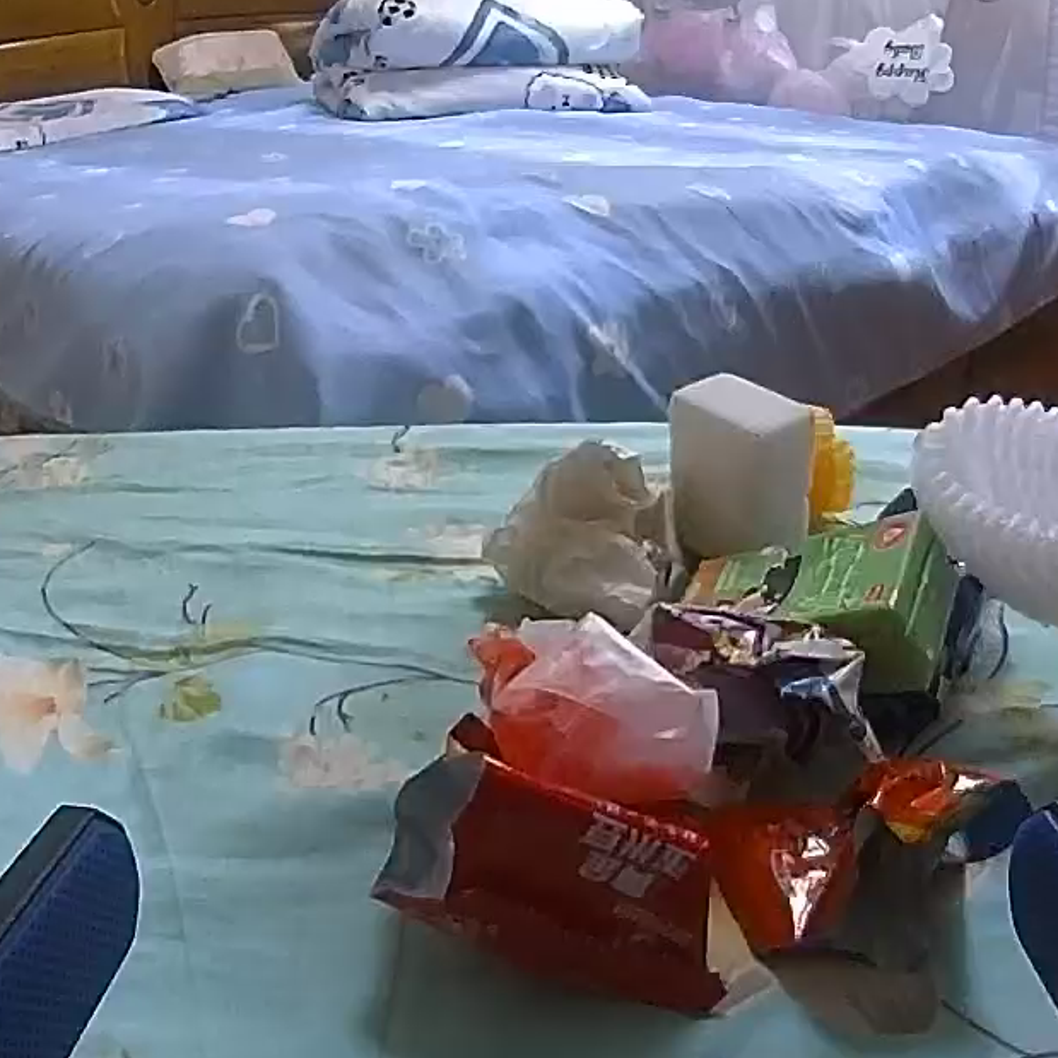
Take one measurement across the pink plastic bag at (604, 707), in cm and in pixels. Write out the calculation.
Real size ≈ 5.9 cm
Endpoints: (483, 677), (716, 735)
Size in the image = sqrt((716 - 483)^2 + (735 - 677)^2) = 240 px
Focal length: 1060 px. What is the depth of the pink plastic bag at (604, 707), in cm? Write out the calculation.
Depth = focal length * real size / size in the image = 1060 * 5.9 / 240 = 26.1 cm
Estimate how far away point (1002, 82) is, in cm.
184.5
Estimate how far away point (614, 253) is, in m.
0.69
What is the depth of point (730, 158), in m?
1.31
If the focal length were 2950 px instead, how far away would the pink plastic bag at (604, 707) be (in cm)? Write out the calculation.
Depth = focal length * real size / size in the image = 2950 * 5.9 / 240 = 72.5 cm
